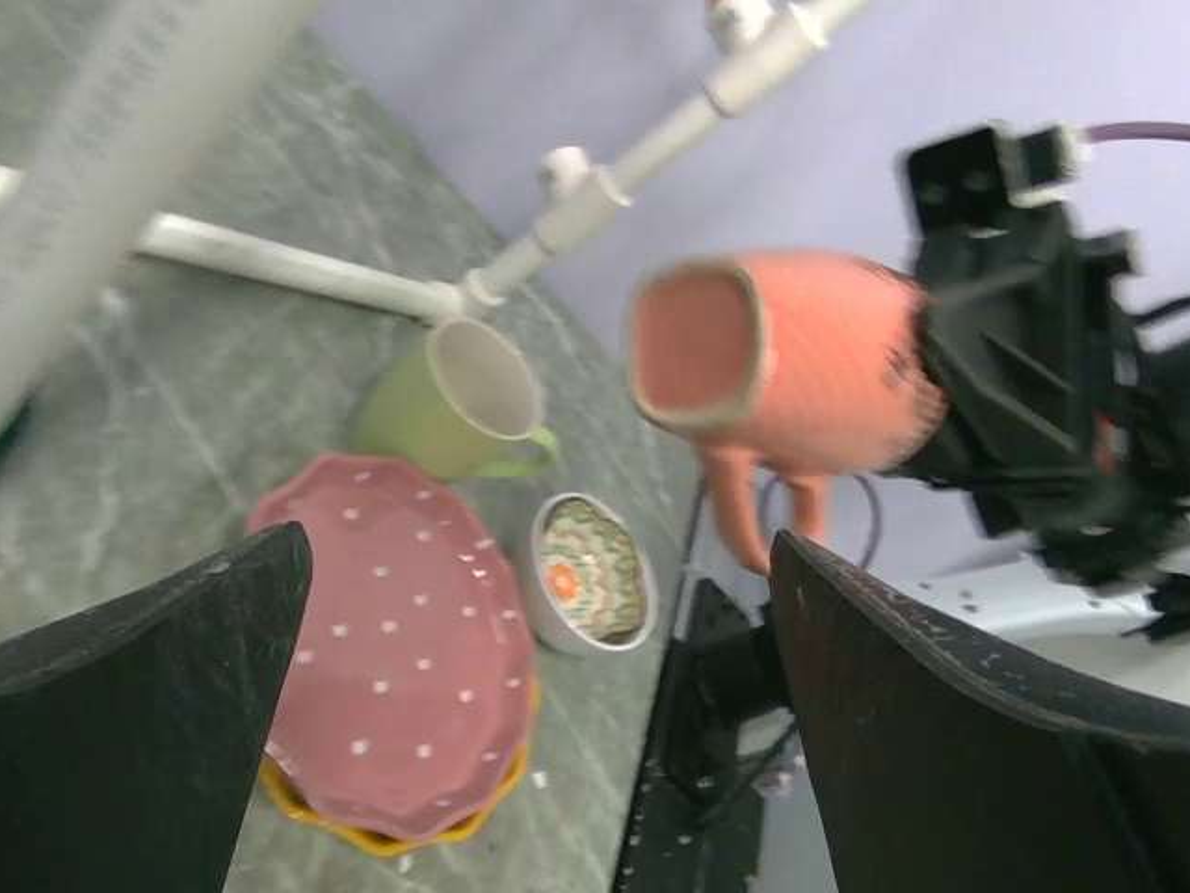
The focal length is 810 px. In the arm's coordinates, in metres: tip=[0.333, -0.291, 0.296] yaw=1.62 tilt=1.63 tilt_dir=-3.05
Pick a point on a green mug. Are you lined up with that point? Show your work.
Green mug: pixel (452, 410)
Where the gripper would land if lowered vertically: (64, 870)
Gap right in the image ≈ 0.077 m
Gap up in the image ≈ 0.223 m
Image right, in the arm's axes = (cos(yaw), sin(yaw)) = (cos(1.62), sin(1.62)) = (-0.049, 0.999)
Image up, in the arm's axes = (-sin(yaw), cos(yaw)) = (-0.999, -0.049)
Move = gap right · image right + gap up · image up = 0.077 · (-0.049, 0.999) + 0.223 · (-0.999, -0.049) = (-0.227, 0.066) m
Goal = tip + move = (0.333, -0.291) + (-0.227, 0.066) = (0.106, -0.225) m
Distance to move = √((-0.227)² + 0.066²) = 0.236 m
Lined up (within 0.02 m)? 0.236 ≥ 0.02, so no
